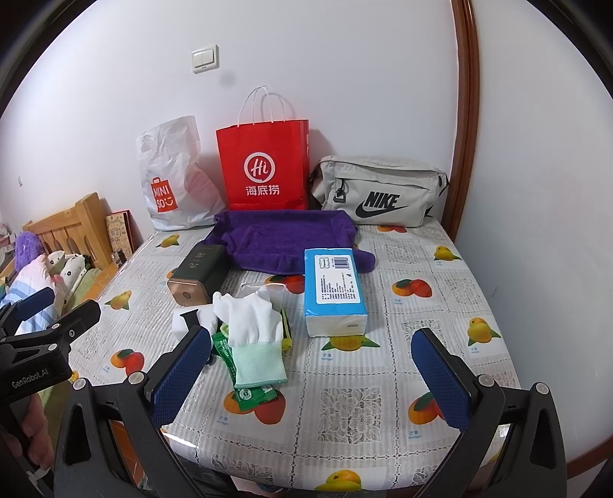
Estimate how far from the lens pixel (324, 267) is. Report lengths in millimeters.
397mm

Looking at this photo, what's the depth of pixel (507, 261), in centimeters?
45.9cm

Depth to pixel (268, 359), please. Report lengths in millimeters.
285mm

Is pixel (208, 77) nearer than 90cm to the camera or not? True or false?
True

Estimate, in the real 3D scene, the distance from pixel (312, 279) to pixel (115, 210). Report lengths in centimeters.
101.5cm

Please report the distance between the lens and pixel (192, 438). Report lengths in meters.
0.211m

